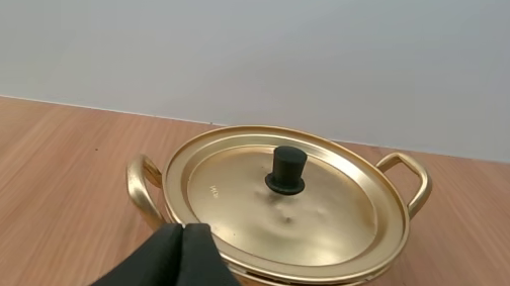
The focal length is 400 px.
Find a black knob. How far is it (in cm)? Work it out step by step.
Location: (285, 171)
Opposite edges: (284, 194), (288, 145)
Apparent size = √((288 - 284)² + (194 - 145)²) = 49 px
Real size ≈ 3.2 cm
Distance from the camera = focal length · real size / apparent size = 400 · 3.2 / 49 = 26.1 cm
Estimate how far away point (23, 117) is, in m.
0.455
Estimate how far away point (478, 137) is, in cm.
49.0
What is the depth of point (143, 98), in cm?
48.4
